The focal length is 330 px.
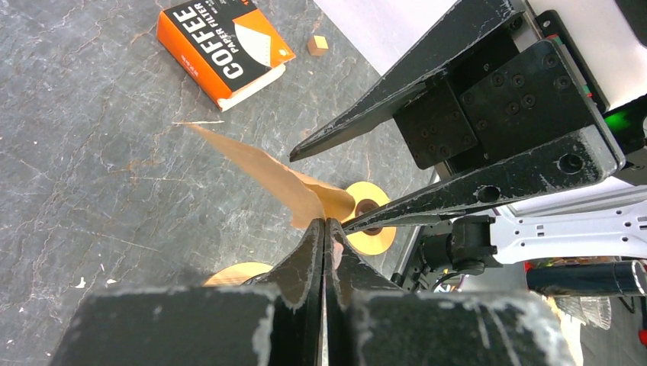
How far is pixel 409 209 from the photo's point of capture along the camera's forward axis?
0.159 meters

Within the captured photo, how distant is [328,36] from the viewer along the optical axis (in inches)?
25.25

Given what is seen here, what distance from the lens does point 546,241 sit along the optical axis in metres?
0.446

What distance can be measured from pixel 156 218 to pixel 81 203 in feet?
0.245

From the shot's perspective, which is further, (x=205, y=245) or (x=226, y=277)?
(x=205, y=245)

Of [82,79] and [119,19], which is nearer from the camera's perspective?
[82,79]

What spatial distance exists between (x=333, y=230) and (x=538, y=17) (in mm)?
127

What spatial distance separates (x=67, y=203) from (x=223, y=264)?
0.179 m

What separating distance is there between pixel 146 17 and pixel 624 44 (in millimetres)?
513

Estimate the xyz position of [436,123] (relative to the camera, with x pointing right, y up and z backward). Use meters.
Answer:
(0.061, 0.035, -0.189)

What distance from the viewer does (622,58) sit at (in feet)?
0.421

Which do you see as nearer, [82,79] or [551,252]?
[82,79]

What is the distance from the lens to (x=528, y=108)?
0.146 meters

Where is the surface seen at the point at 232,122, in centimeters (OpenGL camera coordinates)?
(-13.9, 8.9, -47.5)

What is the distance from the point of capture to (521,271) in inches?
31.38

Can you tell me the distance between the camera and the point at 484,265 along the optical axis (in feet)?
1.632

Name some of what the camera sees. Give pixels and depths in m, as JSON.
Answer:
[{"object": "orange coffee filter box", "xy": [223, 43], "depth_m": 0.435}]

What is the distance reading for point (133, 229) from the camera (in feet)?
1.213
